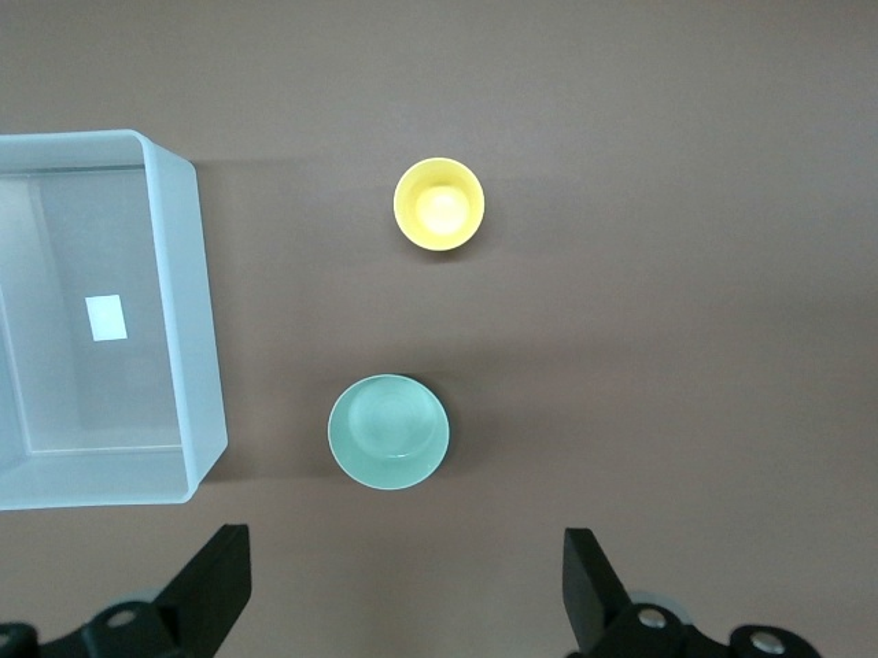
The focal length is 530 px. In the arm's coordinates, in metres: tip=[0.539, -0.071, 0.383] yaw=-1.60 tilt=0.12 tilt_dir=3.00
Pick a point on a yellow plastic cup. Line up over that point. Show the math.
Yellow plastic cup: at (436, 198)
Where the gripper would land: (438, 317)
Offset right in the picture ≈ 0.001 m
Offset up in the picture ≈ 0.120 m
Picture right, in the arm's axes = (cos(yaw), sin(yaw)) = (cos(-1.60), sin(-1.60)) = (-0.029, -1.000)
Picture up, in the arm's axes = (-sin(yaw), cos(yaw)) = (1.000, -0.029)
Move = offset right * picture right + offset up * picture up = 0.001 * (-0.029, -1.000) + 0.120 * (1.000, -0.029) = (0.120, -0.004) m
New position = tip + move = (0.539, -0.071) + (0.120, -0.004) = (0.659, -0.075) m
Distance to move = sqrt(0.120^2 + (-0.004)^2) = 0.120 m
Lined up already (within 0.02 m)? 0.120 >= 0.02, so no
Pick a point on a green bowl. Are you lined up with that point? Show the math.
Green bowl: at (388, 421)
Where the gripper would land: (438, 317)
Offset right in the picture ≈ -0.056 m
Offset up in the picture ≈ -0.113 m
Picture right, in the arm's axes = (cos(yaw), sin(yaw)) = (cos(-1.60), sin(-1.60)) = (-0.029, -1.000)
Picture up, in the arm's axes = (-sin(yaw), cos(yaw)) = (1.000, -0.029)
Move = offset right * picture right + offset up * picture up = -0.056 * (-0.029, -1.000) + (-0.113) * (1.000, -0.029) = (-0.111, 0.059) m
New position = tip + move = (0.539, -0.071) + (-0.111, 0.059) = (0.428, -0.012) m
Distance to move = sqrt((-0.111)^2 + 0.059^2) = 0.126 m
Lined up (within 0.02 m)? 0.126 >= 0.02, so no
